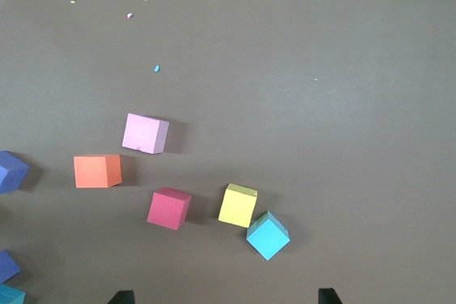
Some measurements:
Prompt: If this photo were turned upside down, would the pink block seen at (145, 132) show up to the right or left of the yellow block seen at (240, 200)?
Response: right

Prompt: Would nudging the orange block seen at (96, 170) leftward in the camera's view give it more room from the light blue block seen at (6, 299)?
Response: no

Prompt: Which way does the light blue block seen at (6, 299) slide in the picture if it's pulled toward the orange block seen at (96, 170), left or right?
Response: right

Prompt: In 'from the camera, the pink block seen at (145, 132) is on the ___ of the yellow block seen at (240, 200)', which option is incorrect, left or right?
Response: right

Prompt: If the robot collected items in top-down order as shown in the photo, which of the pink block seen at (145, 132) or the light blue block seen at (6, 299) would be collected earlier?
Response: the pink block

